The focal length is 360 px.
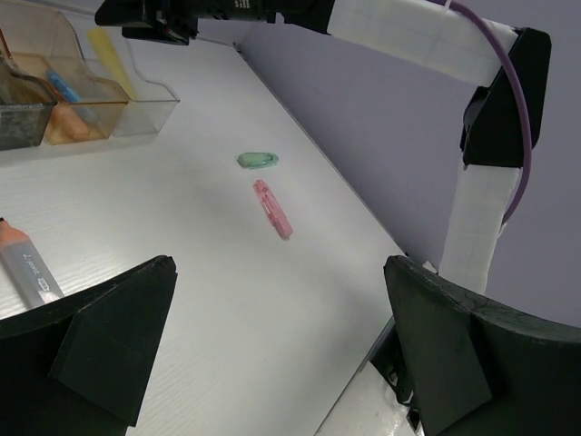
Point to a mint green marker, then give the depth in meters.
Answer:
(259, 160), 0.620 meters

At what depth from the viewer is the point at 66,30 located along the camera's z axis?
1.423 ft

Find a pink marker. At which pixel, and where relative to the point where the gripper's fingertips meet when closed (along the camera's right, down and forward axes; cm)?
(272, 208), offset (-2.6, -3.9, 41.2)

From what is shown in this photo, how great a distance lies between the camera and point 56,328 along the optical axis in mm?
77

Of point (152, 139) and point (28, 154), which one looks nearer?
point (28, 154)

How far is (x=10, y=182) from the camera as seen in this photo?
1.110 feet

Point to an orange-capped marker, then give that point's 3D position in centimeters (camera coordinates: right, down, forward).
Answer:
[27, 263], at (-22.3, 3.4, 29.5)

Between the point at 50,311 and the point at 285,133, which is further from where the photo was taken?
the point at 285,133

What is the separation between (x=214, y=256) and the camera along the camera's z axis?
1.451 ft

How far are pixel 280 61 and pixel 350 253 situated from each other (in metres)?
0.545

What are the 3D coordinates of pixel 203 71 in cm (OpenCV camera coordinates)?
(-17.9, -30.5, 71.1)

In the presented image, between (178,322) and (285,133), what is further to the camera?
(285,133)

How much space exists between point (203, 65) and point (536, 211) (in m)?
0.721

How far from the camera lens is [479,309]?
8.5cm

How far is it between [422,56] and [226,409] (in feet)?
1.309

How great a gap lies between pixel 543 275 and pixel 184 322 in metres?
0.698

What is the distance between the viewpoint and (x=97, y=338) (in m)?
0.092

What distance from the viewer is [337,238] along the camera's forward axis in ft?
2.122

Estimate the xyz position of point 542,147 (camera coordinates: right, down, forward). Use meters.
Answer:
(0.463, -0.140, 0.652)

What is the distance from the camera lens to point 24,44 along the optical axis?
0.432 meters
